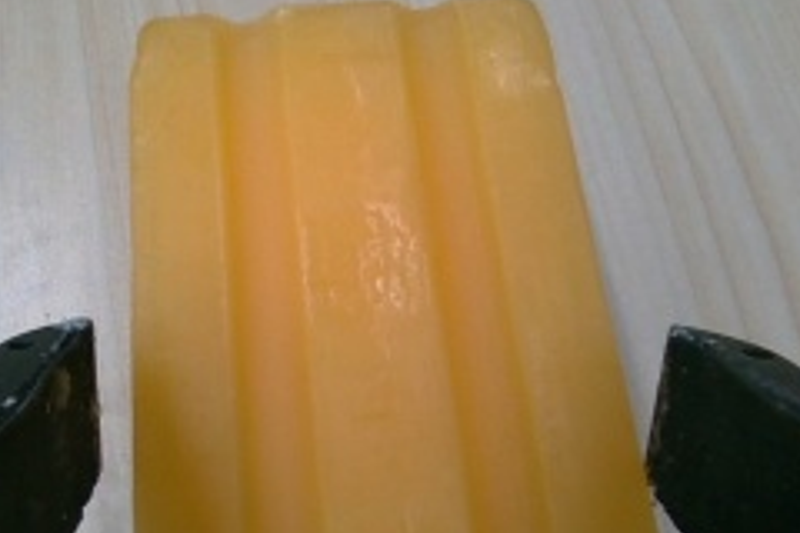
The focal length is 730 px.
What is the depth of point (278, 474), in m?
0.101
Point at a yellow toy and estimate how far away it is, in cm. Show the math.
Position in the image: (388, 358)
Endpoints: (136, 368), (618, 344)
Size in the image = sqrt((618 - 136)^2 + (368 - 344)^2) = 483 px
Physical size ≈ 7.2 cm
Distance = focal length * physical size / size in the image = 730 * 7.2 / 483 = 10.9 cm
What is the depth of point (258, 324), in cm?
10.8
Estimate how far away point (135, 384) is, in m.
0.107
